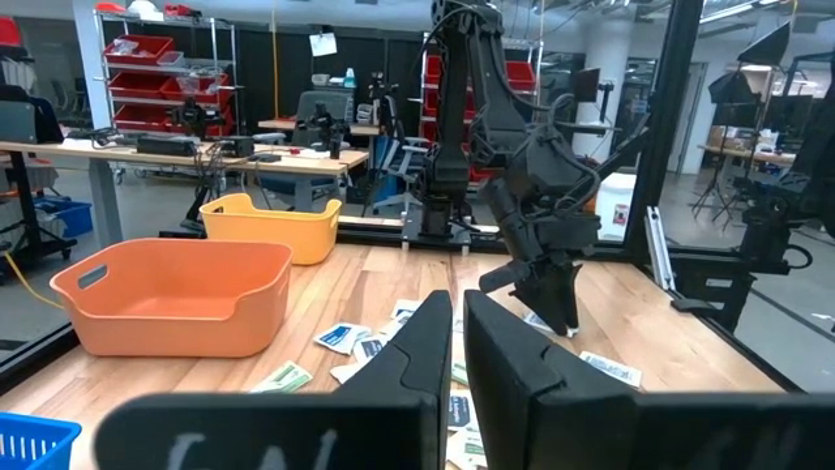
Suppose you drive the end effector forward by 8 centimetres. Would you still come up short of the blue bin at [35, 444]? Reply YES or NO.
YES
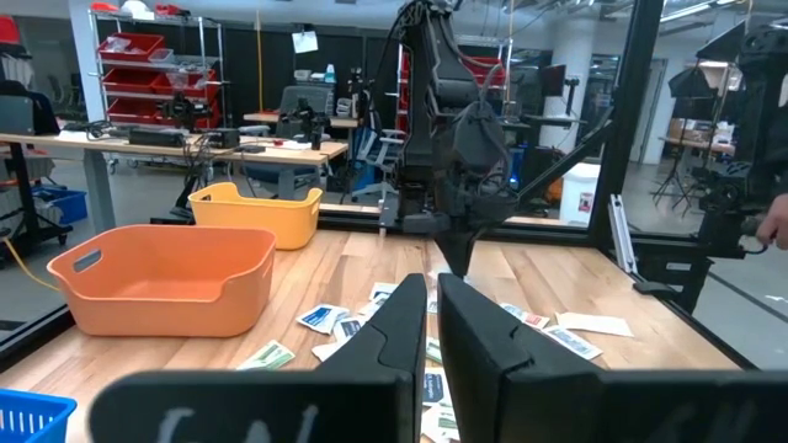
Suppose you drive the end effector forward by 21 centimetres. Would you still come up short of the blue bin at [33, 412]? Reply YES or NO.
NO
